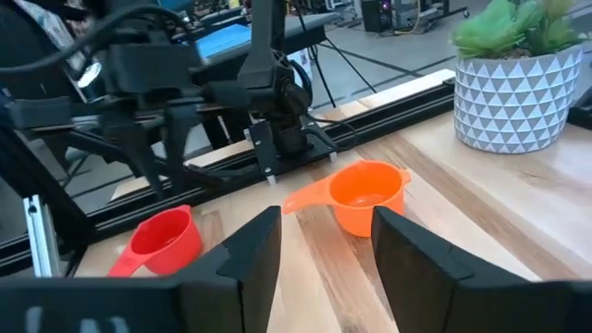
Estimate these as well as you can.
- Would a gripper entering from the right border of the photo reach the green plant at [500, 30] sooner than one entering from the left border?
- Yes.
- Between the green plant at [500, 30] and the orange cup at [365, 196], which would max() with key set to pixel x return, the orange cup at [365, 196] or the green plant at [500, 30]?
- The green plant.
